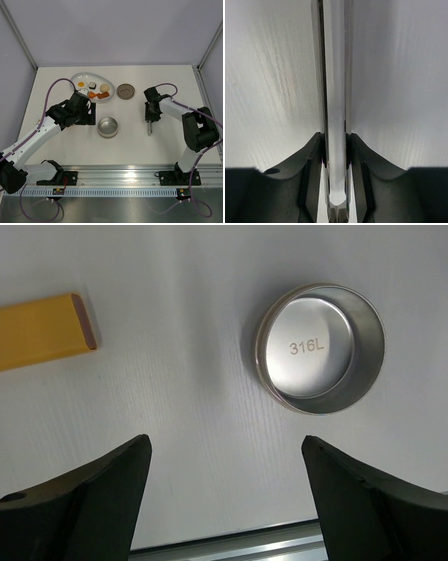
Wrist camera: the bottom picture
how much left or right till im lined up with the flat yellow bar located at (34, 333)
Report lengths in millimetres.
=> 166 mm left, approximately.
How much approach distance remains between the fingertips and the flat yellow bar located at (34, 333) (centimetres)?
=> Roughly 12.3 cm ahead of the tips.
